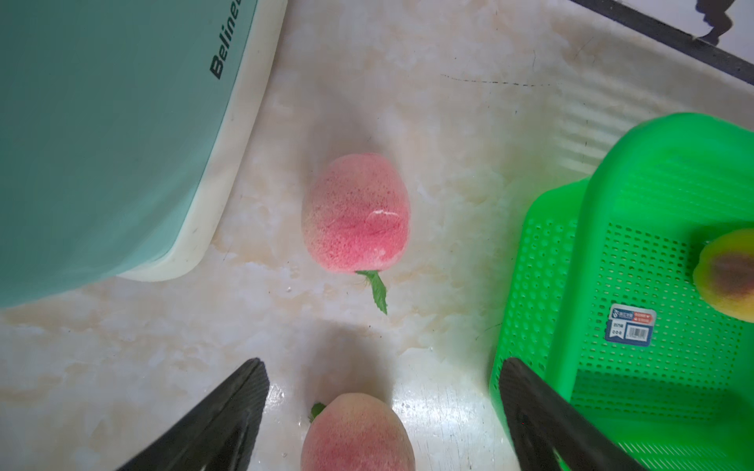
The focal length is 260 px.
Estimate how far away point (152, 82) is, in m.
0.10
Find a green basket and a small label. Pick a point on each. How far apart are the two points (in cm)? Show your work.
Green basket: pixel (616, 234), depth ≈ 24.1 cm
Small label: pixel (629, 321), depth ≈ 25.0 cm
Gap in the image plane ≈ 8.0 cm
Depth gap = 25.0 - 24.1 = 0.9 cm
Straight-line distance = sqrt(gap in the image plane^2 + depth gap^2) = sqrt(8.0^2 + 0.9^2) = 8.1 cm
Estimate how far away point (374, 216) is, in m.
0.14
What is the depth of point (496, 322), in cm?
23.3
